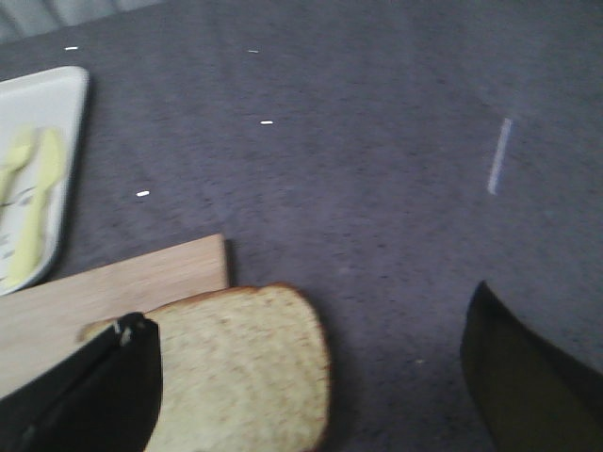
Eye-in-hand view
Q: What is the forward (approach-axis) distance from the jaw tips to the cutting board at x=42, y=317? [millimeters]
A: 174
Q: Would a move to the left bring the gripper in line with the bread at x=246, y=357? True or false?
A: true
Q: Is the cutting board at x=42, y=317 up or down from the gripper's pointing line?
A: down
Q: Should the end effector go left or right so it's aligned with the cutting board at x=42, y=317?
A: left
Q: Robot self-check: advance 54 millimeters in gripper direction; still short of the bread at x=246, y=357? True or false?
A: true
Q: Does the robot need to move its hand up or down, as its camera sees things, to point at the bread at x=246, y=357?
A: down
